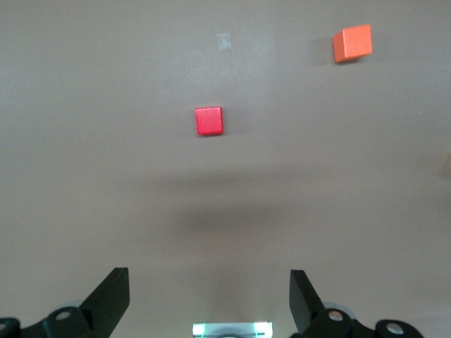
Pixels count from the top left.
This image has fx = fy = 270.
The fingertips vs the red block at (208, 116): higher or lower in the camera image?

lower

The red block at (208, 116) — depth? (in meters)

~0.512 meters

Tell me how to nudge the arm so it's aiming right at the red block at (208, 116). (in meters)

left 0.025 meters, then up 0.135 meters

